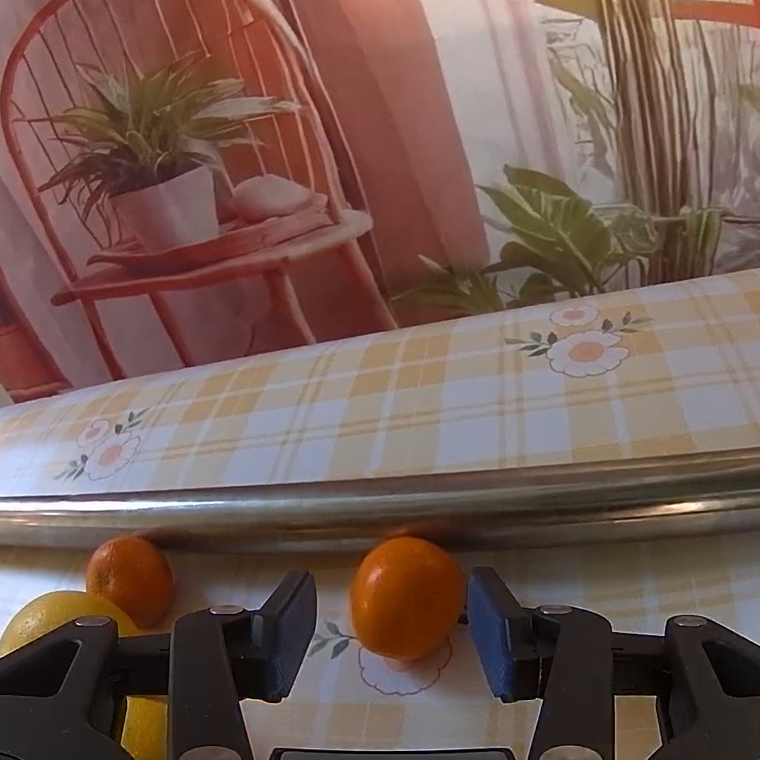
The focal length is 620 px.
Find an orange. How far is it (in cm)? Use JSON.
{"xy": [409, 588], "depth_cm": 17.8}
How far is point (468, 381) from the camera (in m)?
0.291
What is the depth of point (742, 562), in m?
0.174
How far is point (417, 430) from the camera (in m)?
0.274
